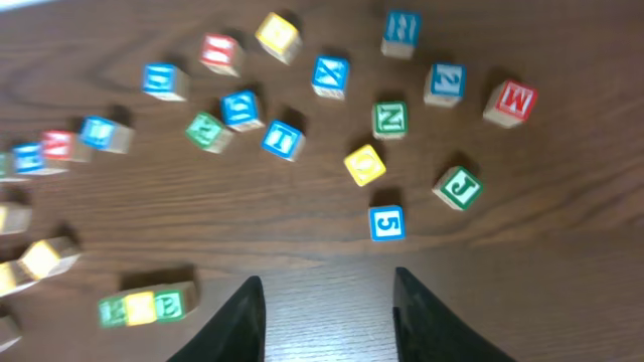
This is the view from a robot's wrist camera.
To tow the block at (513, 100) closer to the centre of the photo, which side of it should the rope be tied to, left or right? -> Left
Shifting the yellow cube at (363, 162) which way, right or left in the camera view, would widen the horizontal gap between it and the red-lettered cube at (222, 53)? -> Right
If the wrist camera were rolled a half turn about its viewing axis before the shot, which side of the block at (513, 100) would the yellow cube at (363, 162) appear on, right or left? -> Right
If a printer prints this photo starting from its bottom edge, which of the red-lettered cube at (222, 53) or the yellow cube at (363, 162) gets printed first? -> The yellow cube
